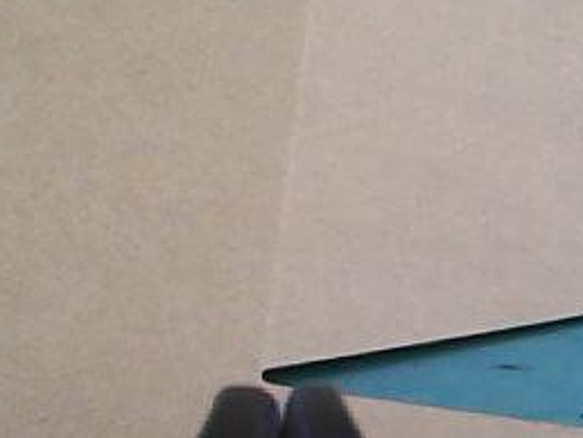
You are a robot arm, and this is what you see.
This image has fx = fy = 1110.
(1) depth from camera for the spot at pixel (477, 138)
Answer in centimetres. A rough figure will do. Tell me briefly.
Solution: Somewhere near 27 cm.
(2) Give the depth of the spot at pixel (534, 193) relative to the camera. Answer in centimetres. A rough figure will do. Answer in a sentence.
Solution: I'd say 26 cm.
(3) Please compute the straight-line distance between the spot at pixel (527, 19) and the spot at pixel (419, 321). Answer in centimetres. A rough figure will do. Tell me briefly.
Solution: Around 9 cm, point to point.
